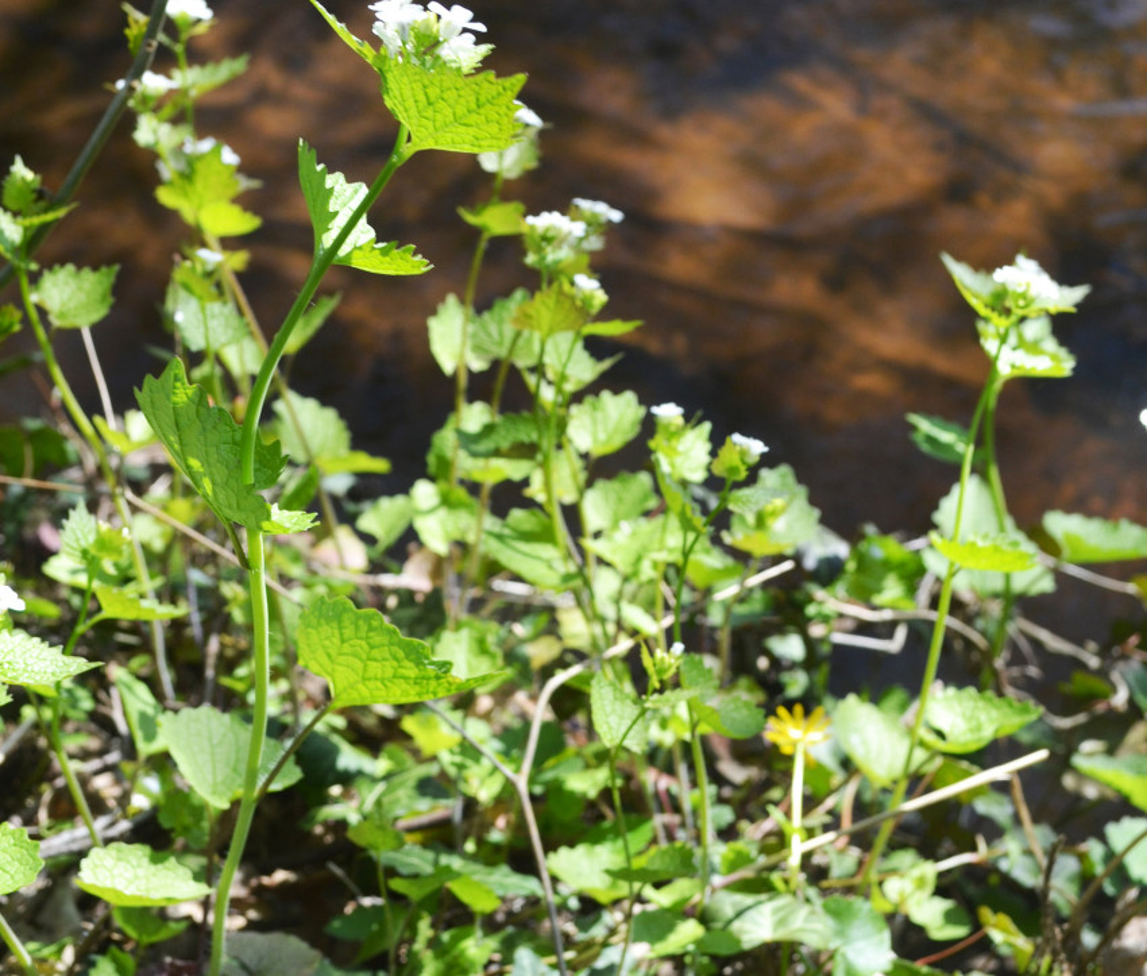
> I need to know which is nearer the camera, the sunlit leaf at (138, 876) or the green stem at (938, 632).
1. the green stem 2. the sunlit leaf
2
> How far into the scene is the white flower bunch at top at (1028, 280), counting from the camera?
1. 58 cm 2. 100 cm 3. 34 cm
1
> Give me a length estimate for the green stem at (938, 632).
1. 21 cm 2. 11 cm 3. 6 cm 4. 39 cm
1
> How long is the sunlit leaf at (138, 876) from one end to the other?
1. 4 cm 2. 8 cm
1
